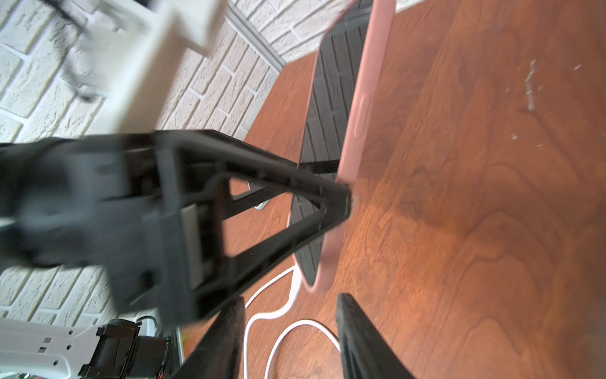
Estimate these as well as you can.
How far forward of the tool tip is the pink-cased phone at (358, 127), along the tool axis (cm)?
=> Still 4.2 cm.
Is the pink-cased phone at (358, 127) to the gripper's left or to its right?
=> Should be right.
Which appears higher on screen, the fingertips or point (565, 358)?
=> In the photo, the fingertips appear higher than point (565, 358).
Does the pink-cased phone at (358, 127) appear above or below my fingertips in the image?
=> The pink-cased phone at (358, 127) appears above the fingertips in the image.
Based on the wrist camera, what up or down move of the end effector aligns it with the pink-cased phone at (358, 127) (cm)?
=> 6.6 cm up relative to the gripper axis.
